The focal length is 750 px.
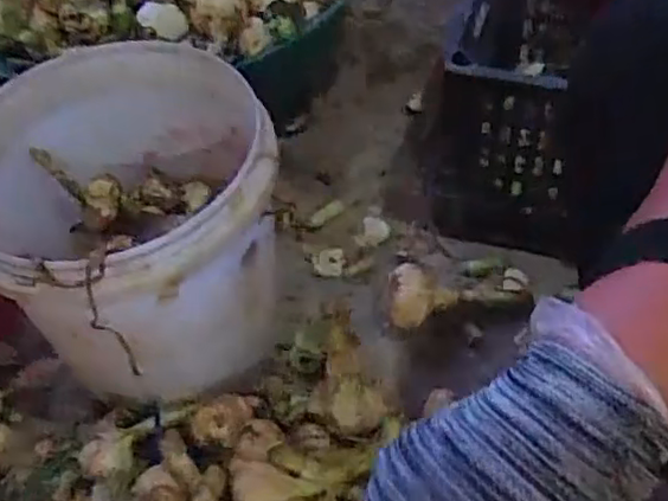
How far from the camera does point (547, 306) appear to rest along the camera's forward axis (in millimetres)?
278

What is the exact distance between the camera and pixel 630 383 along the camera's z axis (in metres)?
0.241

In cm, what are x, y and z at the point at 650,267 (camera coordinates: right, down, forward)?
(11.0, 0.6, 25.9)

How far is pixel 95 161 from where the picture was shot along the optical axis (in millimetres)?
782

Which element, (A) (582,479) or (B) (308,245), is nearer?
(A) (582,479)

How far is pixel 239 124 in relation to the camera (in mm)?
711

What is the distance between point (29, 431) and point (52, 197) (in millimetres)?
225

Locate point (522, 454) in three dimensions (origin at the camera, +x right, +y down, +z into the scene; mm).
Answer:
(60, 64, 237)

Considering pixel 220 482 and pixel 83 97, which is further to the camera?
pixel 83 97

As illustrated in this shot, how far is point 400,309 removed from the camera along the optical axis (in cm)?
72.8

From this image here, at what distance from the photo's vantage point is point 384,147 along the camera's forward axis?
1.010 meters

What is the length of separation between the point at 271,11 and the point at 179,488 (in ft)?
1.669

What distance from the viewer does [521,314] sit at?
2.514 ft

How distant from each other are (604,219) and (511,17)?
29.5 centimetres

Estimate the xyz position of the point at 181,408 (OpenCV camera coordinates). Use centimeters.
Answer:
(-14.3, 14.8, 70.5)

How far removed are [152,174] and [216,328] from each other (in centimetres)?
22.2

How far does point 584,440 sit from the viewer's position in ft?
0.772

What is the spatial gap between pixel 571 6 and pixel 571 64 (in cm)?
8.9

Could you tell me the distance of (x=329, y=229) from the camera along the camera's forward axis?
34.19 inches

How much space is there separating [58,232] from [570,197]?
20.51 inches

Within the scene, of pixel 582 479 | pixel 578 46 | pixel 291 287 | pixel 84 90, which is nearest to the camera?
pixel 582 479

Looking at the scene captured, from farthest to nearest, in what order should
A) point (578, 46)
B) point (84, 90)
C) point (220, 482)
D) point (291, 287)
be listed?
point (578, 46) > point (291, 287) > point (84, 90) > point (220, 482)

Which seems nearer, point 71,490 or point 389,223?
point 71,490
